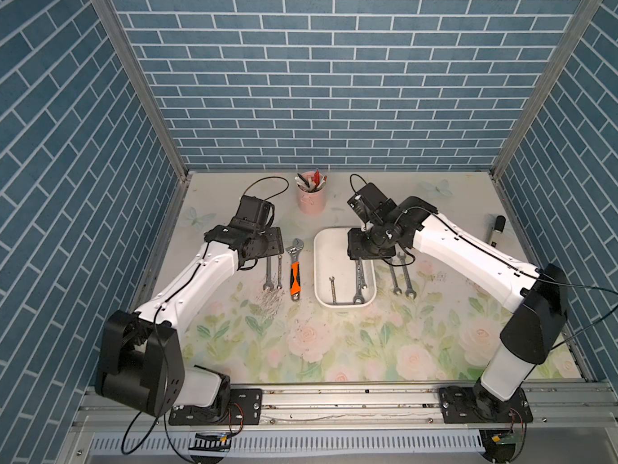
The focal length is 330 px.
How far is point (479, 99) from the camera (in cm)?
103.7
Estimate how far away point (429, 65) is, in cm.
94.9
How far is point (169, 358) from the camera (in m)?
0.42
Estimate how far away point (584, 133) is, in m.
0.85
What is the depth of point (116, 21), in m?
0.84
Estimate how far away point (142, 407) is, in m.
0.42
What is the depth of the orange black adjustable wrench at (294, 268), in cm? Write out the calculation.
Physical span ≈ 18.6 cm
Edge pixels: (292, 298), (296, 238)
Span in pixels = sqrt((296 - 292)^2 + (298 - 238)^2) = 60 px
Distance from the camera = focal length * physical span / span in pixels = 330 * 18.6 / 60 = 102.3 cm
